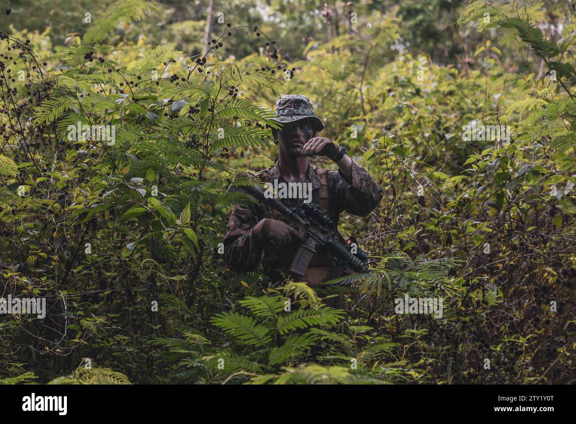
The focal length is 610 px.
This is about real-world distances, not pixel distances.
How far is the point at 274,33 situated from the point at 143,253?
18560 mm

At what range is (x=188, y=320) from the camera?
6.08 metres

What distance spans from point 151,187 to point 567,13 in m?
6.24

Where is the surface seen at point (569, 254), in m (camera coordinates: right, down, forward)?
(3.12, 0.47, 6.75)

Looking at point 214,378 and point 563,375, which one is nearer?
point 214,378

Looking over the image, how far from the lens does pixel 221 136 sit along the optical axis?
5172mm

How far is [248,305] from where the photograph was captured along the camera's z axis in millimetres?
4078

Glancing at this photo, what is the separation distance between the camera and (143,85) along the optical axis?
18.7 ft

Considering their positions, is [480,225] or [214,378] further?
[480,225]

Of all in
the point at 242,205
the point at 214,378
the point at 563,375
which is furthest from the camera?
the point at 563,375

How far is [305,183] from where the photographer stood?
5.32 meters

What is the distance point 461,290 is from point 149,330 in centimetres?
304

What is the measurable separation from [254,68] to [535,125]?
9.12 ft

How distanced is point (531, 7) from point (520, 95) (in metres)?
1.20

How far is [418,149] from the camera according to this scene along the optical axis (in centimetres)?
904

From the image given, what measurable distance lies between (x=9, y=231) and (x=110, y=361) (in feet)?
5.26

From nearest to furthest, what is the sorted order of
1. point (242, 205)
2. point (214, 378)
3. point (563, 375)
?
point (214, 378) < point (242, 205) < point (563, 375)

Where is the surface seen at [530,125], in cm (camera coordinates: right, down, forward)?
(236, -84, 591)

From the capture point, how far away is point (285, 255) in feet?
16.9

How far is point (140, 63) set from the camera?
5750mm

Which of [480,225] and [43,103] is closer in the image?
[43,103]

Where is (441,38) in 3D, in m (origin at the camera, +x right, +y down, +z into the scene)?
(4.12, -4.64, 16.27)

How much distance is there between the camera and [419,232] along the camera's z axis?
7.11m
